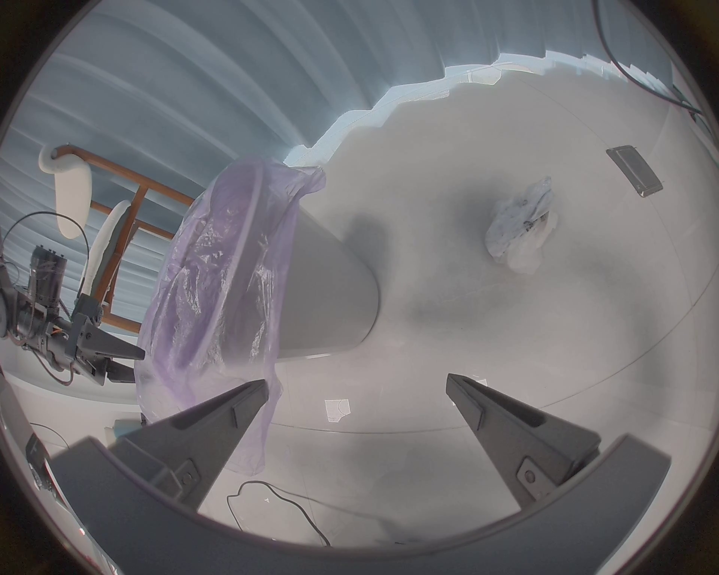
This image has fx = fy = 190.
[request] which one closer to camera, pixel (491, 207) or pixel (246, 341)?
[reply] pixel (246, 341)
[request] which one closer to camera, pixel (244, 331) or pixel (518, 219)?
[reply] pixel (244, 331)
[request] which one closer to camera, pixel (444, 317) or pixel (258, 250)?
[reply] pixel (258, 250)
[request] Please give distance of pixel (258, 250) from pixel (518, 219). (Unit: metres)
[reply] 0.273 m
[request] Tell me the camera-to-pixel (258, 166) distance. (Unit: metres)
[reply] 0.125 m
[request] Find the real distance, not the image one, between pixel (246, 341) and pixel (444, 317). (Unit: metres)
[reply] 0.242 m
